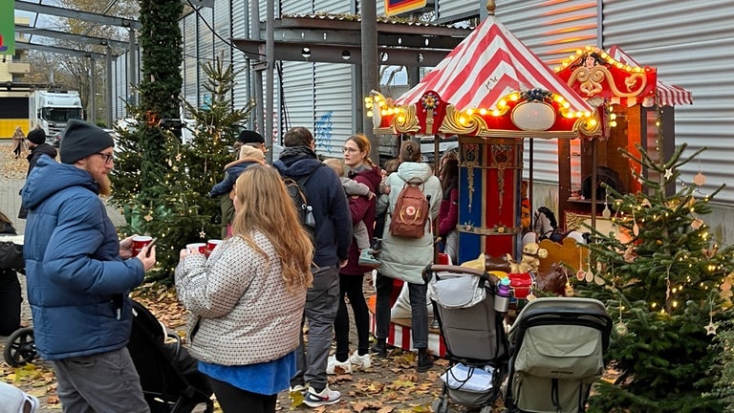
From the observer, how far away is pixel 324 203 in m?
6.00

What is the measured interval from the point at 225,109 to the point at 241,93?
71.7 feet

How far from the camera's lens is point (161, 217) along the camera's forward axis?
401 inches

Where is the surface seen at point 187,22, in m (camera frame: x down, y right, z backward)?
(-8.65, -8.42, -38.25)

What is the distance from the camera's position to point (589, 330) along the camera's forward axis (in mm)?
4727

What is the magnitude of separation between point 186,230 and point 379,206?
3.56 meters

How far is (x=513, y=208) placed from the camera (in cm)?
916

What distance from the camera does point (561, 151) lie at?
40.0 ft

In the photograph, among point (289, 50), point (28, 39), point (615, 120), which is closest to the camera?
point (615, 120)

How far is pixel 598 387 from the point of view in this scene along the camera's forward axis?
16.8ft

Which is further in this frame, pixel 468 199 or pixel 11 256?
pixel 468 199

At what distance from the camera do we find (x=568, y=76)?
33.4 feet

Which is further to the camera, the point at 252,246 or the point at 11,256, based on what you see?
the point at 11,256

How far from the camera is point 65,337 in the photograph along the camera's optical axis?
3867 mm

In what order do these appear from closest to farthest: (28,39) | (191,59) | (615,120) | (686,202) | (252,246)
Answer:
(252,246) → (686,202) → (615,120) → (191,59) → (28,39)

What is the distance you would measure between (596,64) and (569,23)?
15.3 feet

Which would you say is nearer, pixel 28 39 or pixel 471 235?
pixel 471 235

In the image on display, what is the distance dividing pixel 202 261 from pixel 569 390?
8.14 ft

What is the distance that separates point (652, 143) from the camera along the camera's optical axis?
11.1 m

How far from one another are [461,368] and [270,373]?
210 centimetres

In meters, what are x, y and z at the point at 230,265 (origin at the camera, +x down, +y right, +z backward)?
(0.28, -0.65, -3.87)

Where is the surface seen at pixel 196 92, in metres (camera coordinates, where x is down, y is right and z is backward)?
(-5.19, -7.75, -36.97)

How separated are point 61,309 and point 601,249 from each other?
3.16 m
